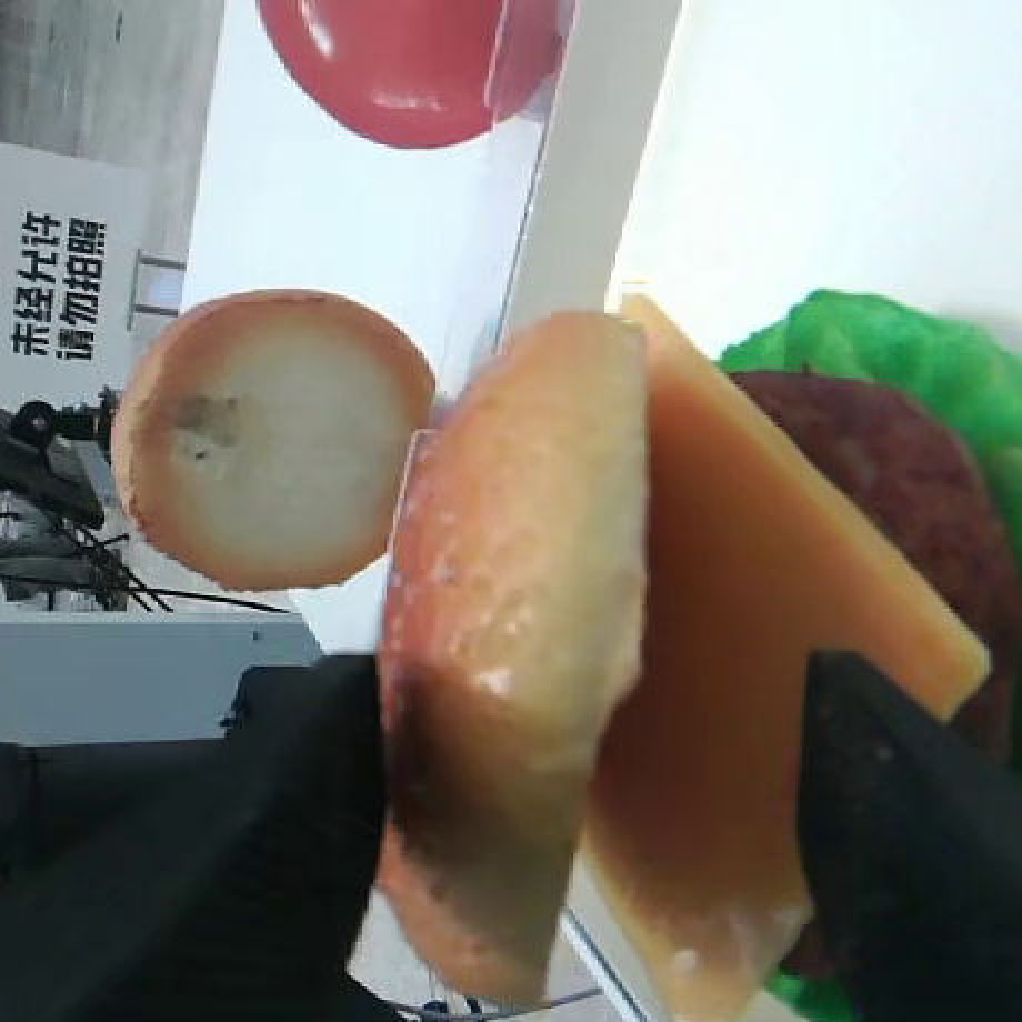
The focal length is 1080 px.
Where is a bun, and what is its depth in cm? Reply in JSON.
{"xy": [272, 409], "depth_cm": 31.5}
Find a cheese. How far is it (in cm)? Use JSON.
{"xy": [772, 572], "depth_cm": 12.7}
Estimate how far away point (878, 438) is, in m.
0.139
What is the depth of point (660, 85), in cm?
27.0
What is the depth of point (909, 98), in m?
0.205
